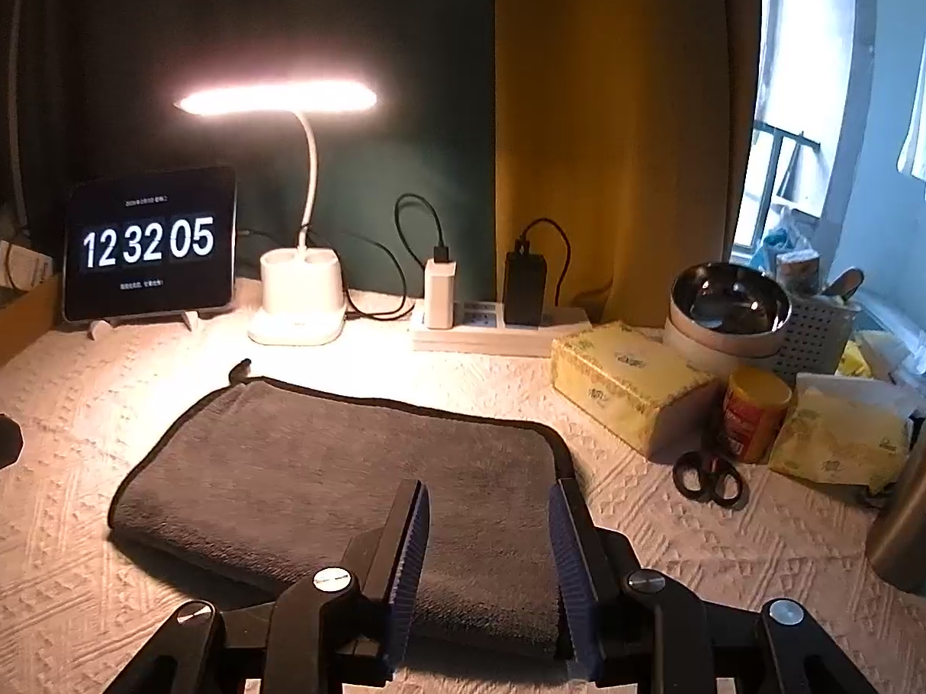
- If the desk lamp were nudged slightly leftward in the image, would it get farther sideways from the tablet clock?
- No
- Would a gripper nudging the steel bowl at 729,308 straight to the image's vertical midline push it left or right?
- Left
- Which side of the desk lamp, right or left in the camera view, faces away from the tablet clock?
- Right
- Starting from the middle of the photo, should the arm slide left or right to touch the steel bowl at 729,308?
- Right
